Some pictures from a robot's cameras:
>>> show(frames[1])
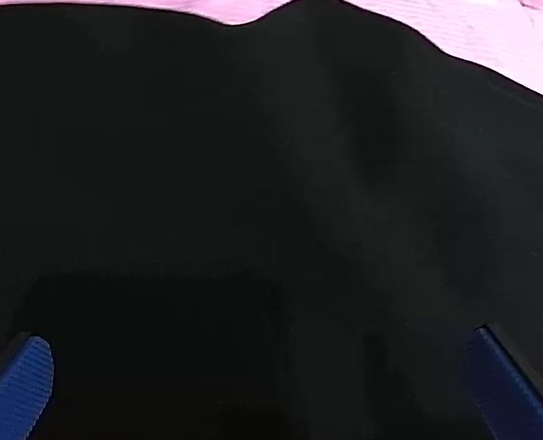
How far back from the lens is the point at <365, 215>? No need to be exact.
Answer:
20 cm
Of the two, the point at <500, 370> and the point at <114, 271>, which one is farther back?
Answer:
the point at <114, 271>
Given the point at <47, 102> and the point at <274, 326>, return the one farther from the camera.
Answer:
the point at <47, 102>
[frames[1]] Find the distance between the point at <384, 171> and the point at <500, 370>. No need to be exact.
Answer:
13 cm
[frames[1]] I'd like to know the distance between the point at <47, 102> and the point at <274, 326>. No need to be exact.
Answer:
14 cm
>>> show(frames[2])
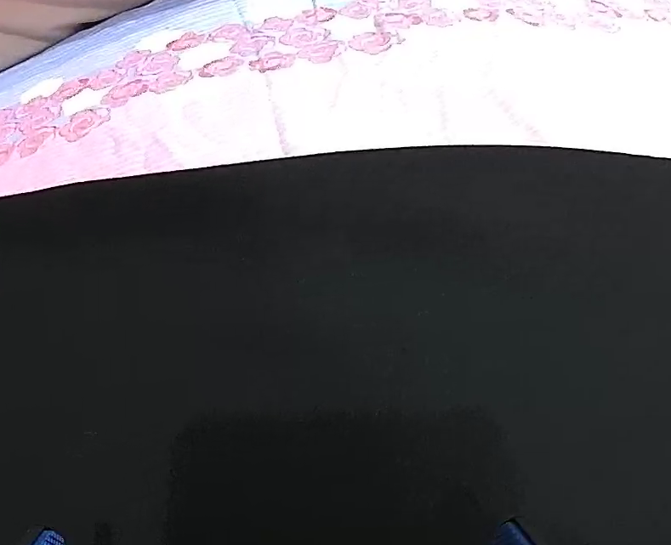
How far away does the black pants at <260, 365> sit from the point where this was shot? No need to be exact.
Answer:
15 cm
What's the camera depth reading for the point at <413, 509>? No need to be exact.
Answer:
12 cm
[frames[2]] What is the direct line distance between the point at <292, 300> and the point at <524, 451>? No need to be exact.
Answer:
9 cm
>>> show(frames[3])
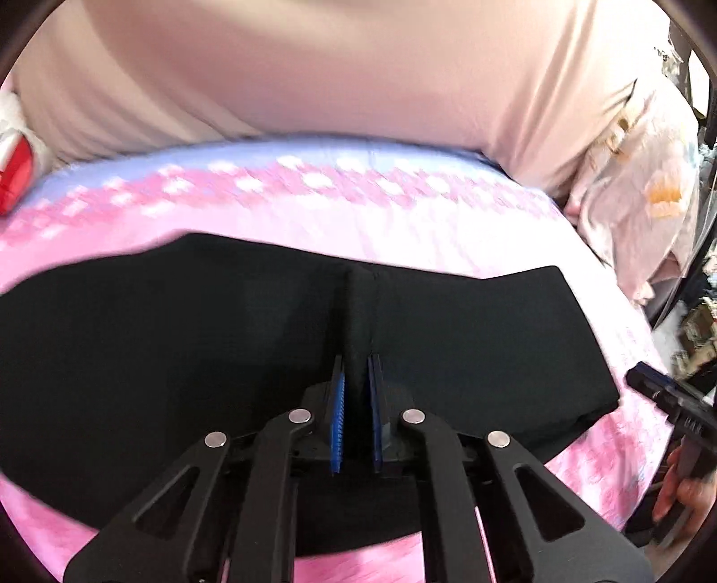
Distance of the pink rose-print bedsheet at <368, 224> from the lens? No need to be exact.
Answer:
30 cm
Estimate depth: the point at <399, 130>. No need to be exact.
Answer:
42 cm
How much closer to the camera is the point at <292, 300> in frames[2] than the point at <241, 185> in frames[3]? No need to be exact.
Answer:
14 cm
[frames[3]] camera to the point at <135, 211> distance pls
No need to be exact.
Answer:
24 cm
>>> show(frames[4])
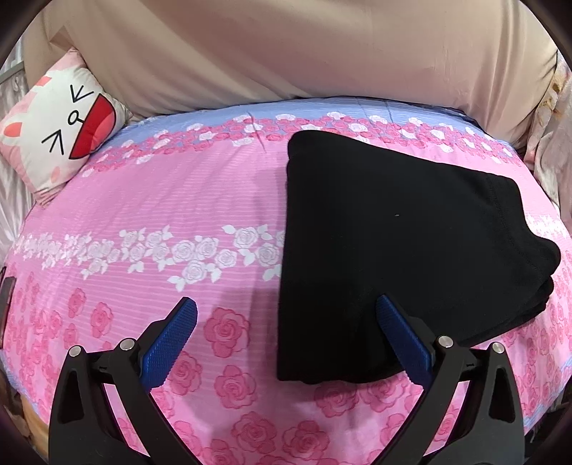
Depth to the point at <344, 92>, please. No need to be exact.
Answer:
41 cm
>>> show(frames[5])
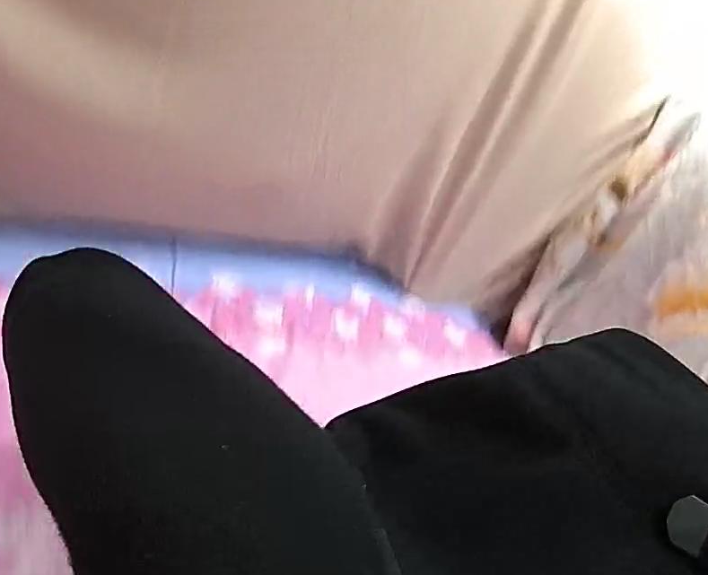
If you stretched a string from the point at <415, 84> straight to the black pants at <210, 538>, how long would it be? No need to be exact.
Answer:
58 cm
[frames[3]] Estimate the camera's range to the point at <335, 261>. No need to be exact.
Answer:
21 cm
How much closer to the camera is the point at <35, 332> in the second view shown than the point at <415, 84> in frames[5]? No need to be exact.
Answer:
41 cm
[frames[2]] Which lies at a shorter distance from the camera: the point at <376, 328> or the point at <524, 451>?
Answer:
the point at <524, 451>
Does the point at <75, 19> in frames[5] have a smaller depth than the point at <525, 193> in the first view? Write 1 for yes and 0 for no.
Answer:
0
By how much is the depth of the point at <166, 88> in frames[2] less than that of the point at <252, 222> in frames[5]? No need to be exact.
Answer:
33 cm
